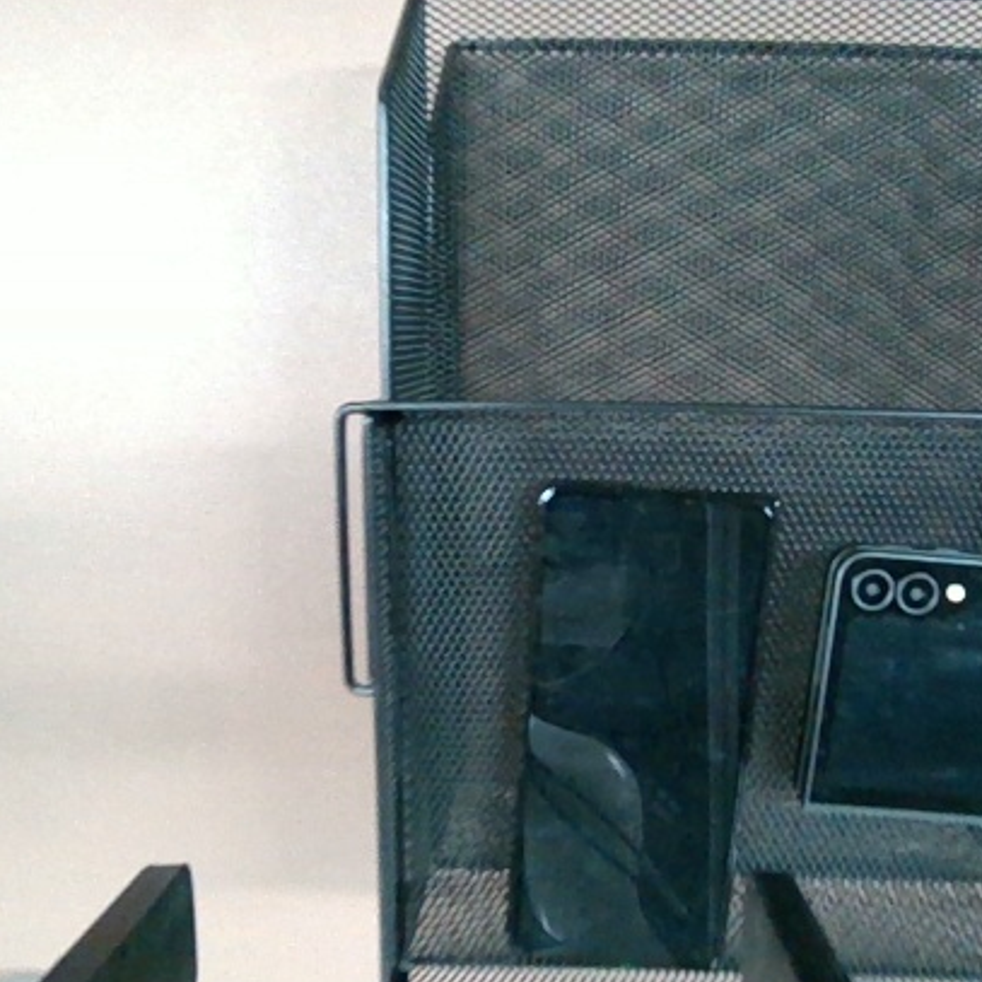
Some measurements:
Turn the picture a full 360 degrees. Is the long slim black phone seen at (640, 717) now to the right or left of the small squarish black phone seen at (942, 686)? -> left
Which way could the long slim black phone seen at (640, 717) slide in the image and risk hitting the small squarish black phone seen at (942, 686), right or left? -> right
